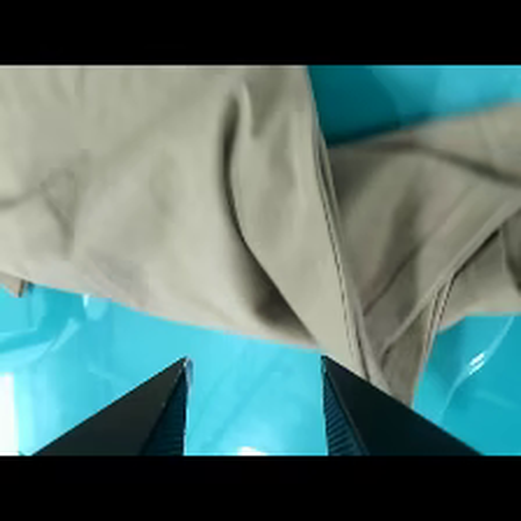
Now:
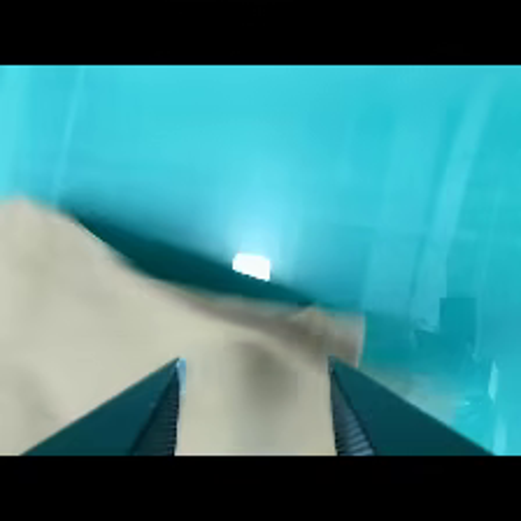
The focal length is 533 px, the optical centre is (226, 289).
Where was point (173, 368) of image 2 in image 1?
on the gripper
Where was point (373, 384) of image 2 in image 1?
on the gripper
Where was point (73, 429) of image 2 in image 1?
on the gripper
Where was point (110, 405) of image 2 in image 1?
on the gripper
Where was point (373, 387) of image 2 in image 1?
on the gripper
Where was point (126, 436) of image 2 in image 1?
on the gripper
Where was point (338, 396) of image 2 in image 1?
on the gripper
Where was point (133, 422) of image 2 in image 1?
on the gripper
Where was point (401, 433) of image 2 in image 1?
on the gripper
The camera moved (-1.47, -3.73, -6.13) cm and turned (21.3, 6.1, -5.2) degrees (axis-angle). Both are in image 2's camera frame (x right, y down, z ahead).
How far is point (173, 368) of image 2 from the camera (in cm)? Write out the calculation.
Same point in image 1: it moves with the camera, so can't triangulate
Depth by eye ~ 15.7 cm
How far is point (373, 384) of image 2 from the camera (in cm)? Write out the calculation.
Same point in image 1: it moves with the camera, so can't triangulate
Depth by eye ~ 14.4 cm
